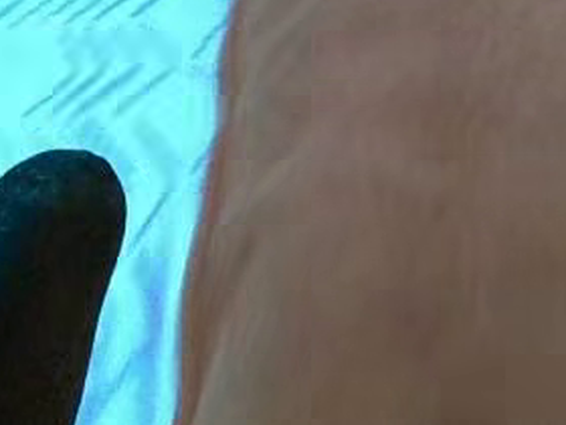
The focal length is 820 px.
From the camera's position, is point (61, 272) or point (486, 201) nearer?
point (61, 272)

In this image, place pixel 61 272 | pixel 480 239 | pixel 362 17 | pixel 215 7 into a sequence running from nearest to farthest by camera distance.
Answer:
pixel 61 272, pixel 480 239, pixel 362 17, pixel 215 7

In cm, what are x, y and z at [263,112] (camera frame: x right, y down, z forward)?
(-0.6, -3.2, 26.3)

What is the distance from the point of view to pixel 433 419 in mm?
160

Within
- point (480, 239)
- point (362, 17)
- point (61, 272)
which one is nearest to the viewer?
point (61, 272)

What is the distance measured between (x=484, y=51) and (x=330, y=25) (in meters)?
0.058

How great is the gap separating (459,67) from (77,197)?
16.0 centimetres

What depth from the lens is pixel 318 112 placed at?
243 mm

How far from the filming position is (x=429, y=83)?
0.747ft

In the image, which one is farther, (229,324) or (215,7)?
(215,7)

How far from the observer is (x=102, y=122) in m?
0.362

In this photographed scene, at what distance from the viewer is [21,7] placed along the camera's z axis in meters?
0.425

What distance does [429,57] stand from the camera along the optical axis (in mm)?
234

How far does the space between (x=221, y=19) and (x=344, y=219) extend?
0.711 feet

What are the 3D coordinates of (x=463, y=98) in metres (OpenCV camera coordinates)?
(0.049, -0.031, 0.220)

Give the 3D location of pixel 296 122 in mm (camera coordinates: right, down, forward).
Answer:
(4, -27, 248)

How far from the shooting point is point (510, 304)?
16.7 centimetres

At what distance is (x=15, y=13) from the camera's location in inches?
16.61

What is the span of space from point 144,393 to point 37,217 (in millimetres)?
214

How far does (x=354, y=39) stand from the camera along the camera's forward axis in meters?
0.254

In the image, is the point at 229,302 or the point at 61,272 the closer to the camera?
the point at 61,272

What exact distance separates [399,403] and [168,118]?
22.3 centimetres

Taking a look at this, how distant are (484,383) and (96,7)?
1.053 ft
